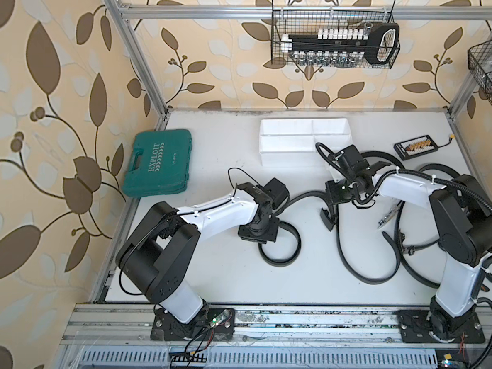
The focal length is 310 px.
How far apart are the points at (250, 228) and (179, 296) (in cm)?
22.9
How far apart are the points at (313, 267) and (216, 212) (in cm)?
42.5
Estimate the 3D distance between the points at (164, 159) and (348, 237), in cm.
63.9
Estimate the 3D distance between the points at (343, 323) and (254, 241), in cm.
30.2
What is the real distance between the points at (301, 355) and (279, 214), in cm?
34.9
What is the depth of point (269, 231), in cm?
79.8
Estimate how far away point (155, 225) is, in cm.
47.5
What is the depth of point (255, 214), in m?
0.64
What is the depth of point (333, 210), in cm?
92.5
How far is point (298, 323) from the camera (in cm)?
76.5
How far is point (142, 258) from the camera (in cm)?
46.1
